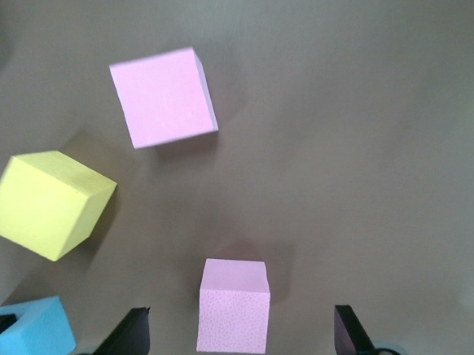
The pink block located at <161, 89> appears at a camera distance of 9 in.
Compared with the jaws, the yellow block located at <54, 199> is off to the left.
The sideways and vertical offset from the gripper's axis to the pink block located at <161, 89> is 2 in to the left and 5 in up.
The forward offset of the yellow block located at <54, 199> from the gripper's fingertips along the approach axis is 3 in.
